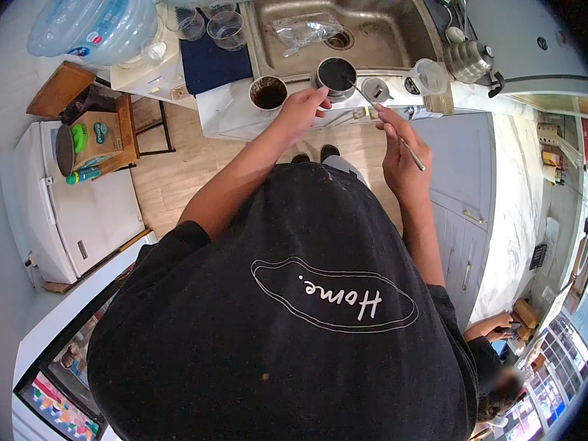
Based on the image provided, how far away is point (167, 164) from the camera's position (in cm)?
135.4

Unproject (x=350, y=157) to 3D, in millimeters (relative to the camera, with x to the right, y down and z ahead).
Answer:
(364, -402, 1388)

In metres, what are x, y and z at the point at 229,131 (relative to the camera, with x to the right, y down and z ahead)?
(-0.157, -0.224, 0.515)

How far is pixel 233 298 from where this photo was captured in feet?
0.888

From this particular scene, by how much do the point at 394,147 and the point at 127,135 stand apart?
1.140 metres

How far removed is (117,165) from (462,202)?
5.724 ft

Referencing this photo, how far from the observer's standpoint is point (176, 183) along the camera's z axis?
137.7 centimetres

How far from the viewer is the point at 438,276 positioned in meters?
0.326

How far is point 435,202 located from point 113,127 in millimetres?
1676

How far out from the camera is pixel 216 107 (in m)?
0.490

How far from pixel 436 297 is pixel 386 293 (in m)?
0.202

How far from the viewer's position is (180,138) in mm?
1288

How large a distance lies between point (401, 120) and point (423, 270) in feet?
0.750

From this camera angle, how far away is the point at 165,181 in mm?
1380

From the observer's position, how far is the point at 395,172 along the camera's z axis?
0.289 metres

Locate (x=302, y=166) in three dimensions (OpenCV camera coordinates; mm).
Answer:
(15, -94, 385)

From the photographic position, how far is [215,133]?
51.6 centimetres
